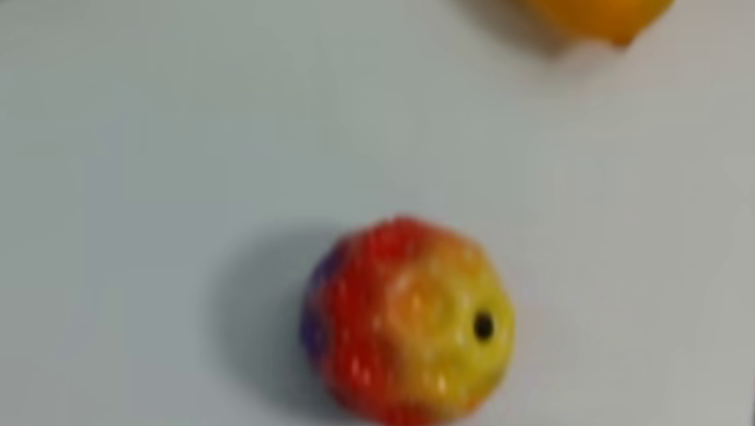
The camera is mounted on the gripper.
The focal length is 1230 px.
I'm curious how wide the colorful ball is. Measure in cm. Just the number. 6.5
